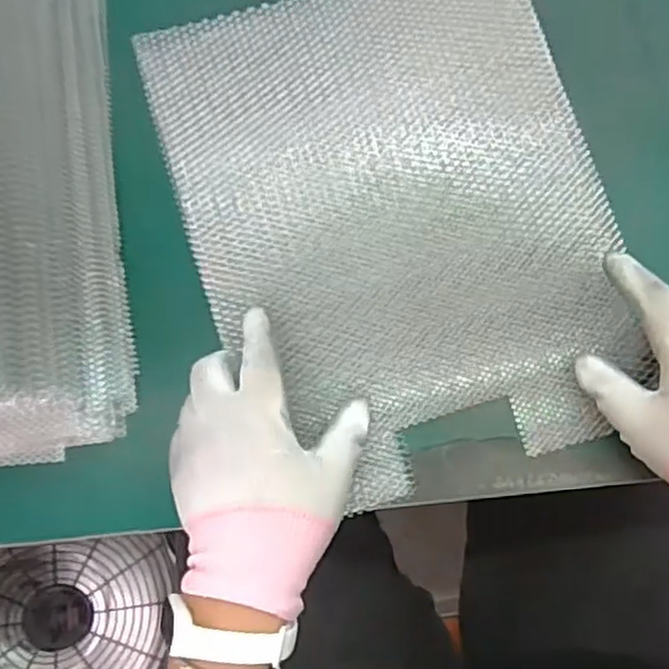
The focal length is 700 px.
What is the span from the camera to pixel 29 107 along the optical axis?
43.2 centimetres

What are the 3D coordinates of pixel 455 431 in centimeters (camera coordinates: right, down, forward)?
(7.7, 6.2, 42.1)

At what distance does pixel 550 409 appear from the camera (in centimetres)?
41.2

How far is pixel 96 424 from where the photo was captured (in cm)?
43.0

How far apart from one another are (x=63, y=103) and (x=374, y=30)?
195 millimetres

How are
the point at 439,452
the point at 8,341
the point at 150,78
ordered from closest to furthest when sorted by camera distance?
1. the point at 8,341
2. the point at 439,452
3. the point at 150,78

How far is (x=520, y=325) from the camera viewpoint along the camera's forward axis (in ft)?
1.409

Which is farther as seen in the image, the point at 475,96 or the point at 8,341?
the point at 475,96

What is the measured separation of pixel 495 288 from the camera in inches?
17.12

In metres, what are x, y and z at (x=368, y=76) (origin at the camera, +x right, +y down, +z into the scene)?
(0.026, -0.157, 0.468)

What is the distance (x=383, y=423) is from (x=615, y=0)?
31.6cm

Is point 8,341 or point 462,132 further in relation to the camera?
point 462,132

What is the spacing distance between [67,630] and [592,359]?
78.0 cm

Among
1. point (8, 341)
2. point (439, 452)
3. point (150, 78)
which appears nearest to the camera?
point (8, 341)

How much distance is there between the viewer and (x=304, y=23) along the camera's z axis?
48.5 centimetres

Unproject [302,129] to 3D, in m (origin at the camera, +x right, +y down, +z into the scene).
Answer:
(-0.015, -0.124, 0.469)

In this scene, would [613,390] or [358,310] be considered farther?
[358,310]

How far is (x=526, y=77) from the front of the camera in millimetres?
449

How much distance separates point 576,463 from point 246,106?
0.302 meters

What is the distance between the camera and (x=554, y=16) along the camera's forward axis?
1.586ft

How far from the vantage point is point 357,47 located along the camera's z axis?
47.5 centimetres

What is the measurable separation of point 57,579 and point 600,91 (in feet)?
2.677

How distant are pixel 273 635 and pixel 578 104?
1.282 ft
